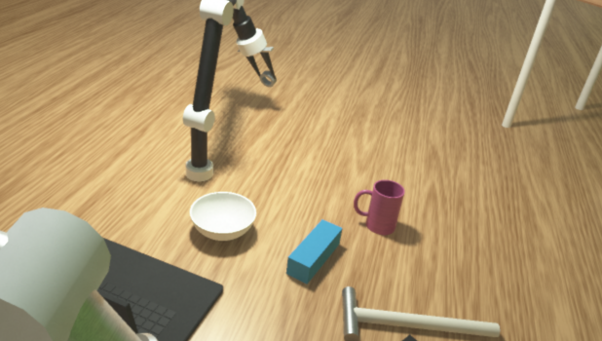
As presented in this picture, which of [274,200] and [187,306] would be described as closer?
[187,306]

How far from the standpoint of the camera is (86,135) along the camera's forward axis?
1.398 metres

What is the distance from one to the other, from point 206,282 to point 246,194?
1.031 feet

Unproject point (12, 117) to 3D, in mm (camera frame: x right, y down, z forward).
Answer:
(-834, -153, 1441)

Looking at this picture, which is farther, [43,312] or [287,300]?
[287,300]

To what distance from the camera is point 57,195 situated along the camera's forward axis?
1.169 metres

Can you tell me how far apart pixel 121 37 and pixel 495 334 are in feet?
5.768

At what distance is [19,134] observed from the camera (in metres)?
1.367

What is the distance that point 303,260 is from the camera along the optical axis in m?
1.010

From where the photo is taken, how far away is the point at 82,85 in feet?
5.432

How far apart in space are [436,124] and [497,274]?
67.4 cm

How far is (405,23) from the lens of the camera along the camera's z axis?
2.566m

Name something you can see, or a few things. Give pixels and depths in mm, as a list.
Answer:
- bowl [222, 215]: 1160 mm
- hammer [405, 320]: 944 mm
- mug [382, 207]: 1134 mm
- block [314, 251]: 1035 mm

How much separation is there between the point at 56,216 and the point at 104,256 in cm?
3.5

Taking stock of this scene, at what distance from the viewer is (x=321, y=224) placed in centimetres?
110.9

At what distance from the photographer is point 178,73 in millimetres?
1807

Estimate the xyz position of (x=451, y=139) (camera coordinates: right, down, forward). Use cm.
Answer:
(46.0, -9.4, 159.0)
